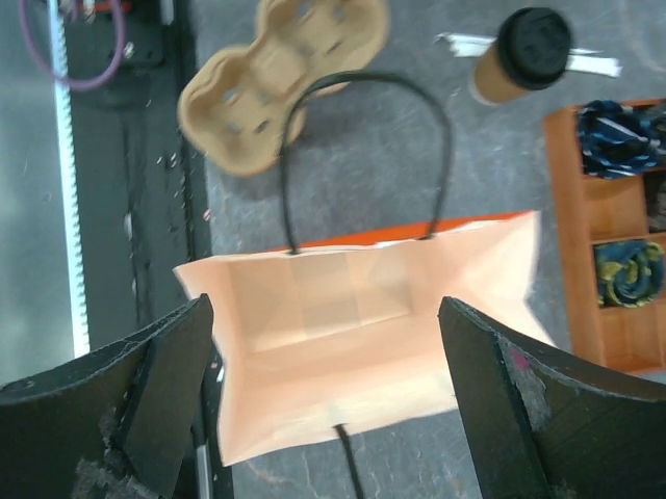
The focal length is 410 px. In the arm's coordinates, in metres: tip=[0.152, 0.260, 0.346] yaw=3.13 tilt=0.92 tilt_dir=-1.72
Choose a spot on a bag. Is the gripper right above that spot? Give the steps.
Bag: pixel (327, 335)
Going straight down, the gripper lands at: (278, 280)
Offset right in the picture ≈ 0.058 m
Offset up in the picture ≈ -0.066 m
Picture right, in the arm's axes = (cos(yaw), sin(yaw)) = (cos(3.13), sin(3.13)) = (-1.000, 0.012)
Picture up, in the arm's axes = (-sin(yaw), cos(yaw)) = (-0.012, -1.000)
Move = offset right × picture right + offset up × picture up = 0.058 × (-1.000, 0.012) + (-0.066) × (-0.012, -1.000) = (-0.057, 0.067) m
New position = tip + move = (0.152, 0.260) + (-0.057, 0.067) = (0.095, 0.327) m
Length of the move = √((-0.057)² + 0.067²) = 0.088 m
Lined up (within 0.02 m)? 0.088 ≥ 0.02, so no
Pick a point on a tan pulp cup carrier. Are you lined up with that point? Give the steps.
Tan pulp cup carrier: pixel (234, 104)
Going straight down, the gripper lands at: (278, 280)
Offset right in the picture ≈ -0.047 m
Offset up in the picture ≈ 0.178 m
Picture right, in the arm's axes = (cos(yaw), sin(yaw)) = (cos(3.13), sin(3.13)) = (-1.000, 0.012)
Picture up, in the arm's axes = (-sin(yaw), cos(yaw)) = (-0.012, -1.000)
Move = offset right × picture right + offset up × picture up = -0.047 × (-1.000, 0.012) + 0.178 × (-0.012, -1.000) = (0.045, -0.179) m
New position = tip + move = (0.152, 0.260) + (0.045, -0.179) = (0.197, 0.081) m
Length of the move = √(0.045² + (-0.179)²) = 0.185 m
Lined up (within 0.02 m)? 0.185 ≥ 0.02, so no
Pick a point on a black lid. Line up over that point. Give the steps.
Black lid: pixel (535, 36)
Going straight down, the gripper lands at: (278, 280)
Offset right in the picture ≈ 0.266 m
Offset up in the picture ≈ 0.257 m
Picture right, in the arm's axes = (cos(yaw), sin(yaw)) = (cos(3.13), sin(3.13)) = (-1.000, 0.012)
Picture up, in the arm's axes = (-sin(yaw), cos(yaw)) = (-0.012, -1.000)
Move = offset right × picture right + offset up × picture up = 0.266 × (-1.000, 0.012) + 0.257 × (-0.012, -1.000) = (-0.269, -0.254) m
New position = tip + move = (0.152, 0.260) + (-0.269, -0.254) = (-0.117, 0.006) m
Length of the move = √((-0.269)² + (-0.254)²) = 0.370 m
Lined up already (within 0.02 m)? 0.370 ≥ 0.02, so no
